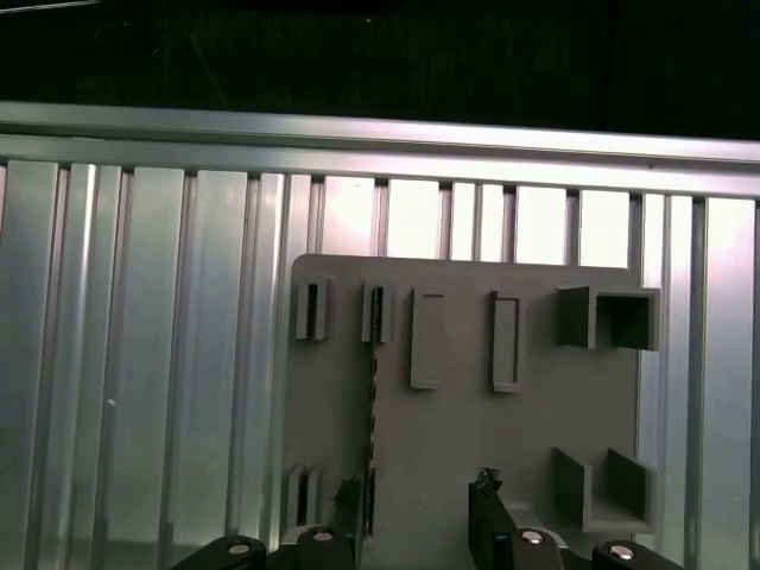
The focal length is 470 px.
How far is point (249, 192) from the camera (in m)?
0.292
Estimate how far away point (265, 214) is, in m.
0.290
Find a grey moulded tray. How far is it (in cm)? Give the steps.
Location: (505, 371)
Endpoints: (287, 409), (634, 423)
Size in pixels = √((634 - 287)² + (423 - 409)²) = 347 px
True size ≈ 20.8 cm
Depth = focal length × true size / size in pixels = 470 × 20.8 / 347 = 28.2 cm
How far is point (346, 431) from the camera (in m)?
0.278
